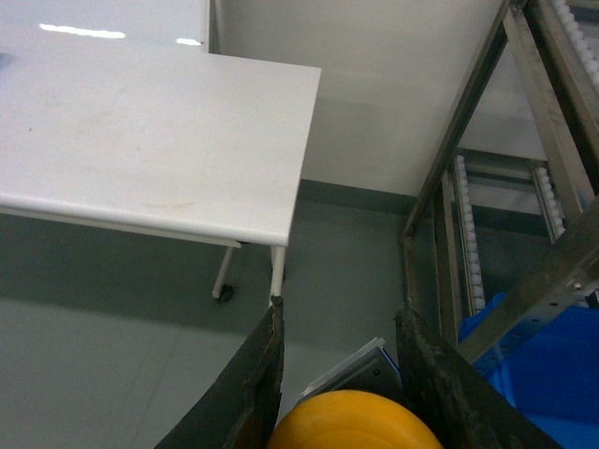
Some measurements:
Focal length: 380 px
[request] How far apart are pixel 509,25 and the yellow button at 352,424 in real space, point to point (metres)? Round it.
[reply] 0.97
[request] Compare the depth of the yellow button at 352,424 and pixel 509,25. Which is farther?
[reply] pixel 509,25
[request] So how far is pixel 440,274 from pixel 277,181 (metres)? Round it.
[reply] 0.70
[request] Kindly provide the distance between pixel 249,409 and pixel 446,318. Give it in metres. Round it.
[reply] 1.01
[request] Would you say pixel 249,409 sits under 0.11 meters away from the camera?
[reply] yes
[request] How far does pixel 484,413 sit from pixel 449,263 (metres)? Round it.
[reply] 1.03
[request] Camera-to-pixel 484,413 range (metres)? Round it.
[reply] 0.06
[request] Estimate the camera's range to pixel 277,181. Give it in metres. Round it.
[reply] 0.55
